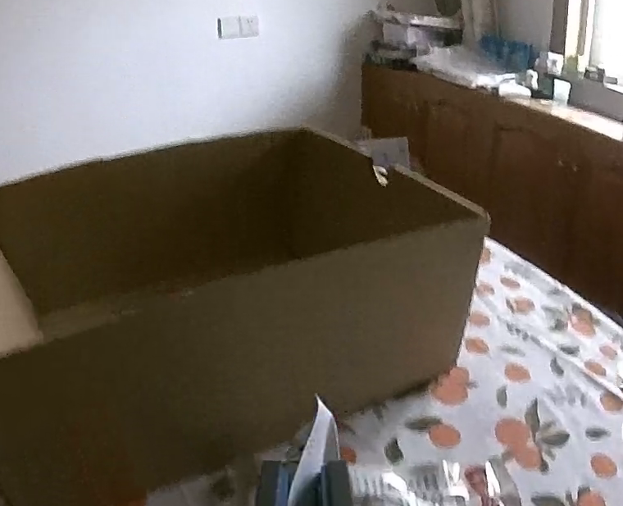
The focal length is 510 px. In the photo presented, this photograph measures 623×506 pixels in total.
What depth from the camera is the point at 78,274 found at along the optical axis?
16.15 inches

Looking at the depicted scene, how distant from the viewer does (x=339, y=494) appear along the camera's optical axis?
3.77 inches

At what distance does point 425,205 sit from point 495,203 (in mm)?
1531

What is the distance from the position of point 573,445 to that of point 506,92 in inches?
62.72

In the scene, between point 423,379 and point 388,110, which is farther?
point 388,110

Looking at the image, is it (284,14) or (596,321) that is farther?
(284,14)

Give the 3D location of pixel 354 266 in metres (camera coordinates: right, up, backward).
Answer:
(0.021, -0.006, -0.250)

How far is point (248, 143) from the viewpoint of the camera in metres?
0.45

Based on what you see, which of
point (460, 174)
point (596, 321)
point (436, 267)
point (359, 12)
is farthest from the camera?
point (359, 12)

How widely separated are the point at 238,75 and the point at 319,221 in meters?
1.75

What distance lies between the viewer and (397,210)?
1.212 feet

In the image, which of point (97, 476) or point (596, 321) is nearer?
point (97, 476)

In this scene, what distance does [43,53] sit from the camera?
1601 millimetres

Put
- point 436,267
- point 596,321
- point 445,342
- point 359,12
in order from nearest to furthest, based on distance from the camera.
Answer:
1. point 436,267
2. point 445,342
3. point 596,321
4. point 359,12

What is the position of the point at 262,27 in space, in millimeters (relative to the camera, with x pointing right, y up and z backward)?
(-199, 963, -1978)

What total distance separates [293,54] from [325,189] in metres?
1.84

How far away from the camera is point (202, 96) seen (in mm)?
1988

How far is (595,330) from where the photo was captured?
1.316 ft

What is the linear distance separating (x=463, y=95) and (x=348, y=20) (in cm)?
71.5

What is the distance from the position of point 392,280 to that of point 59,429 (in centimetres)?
18.5

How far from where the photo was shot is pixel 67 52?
164.9 cm

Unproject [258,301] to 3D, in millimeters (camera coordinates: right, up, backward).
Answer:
(-24, -22, -228)

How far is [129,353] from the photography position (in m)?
0.20
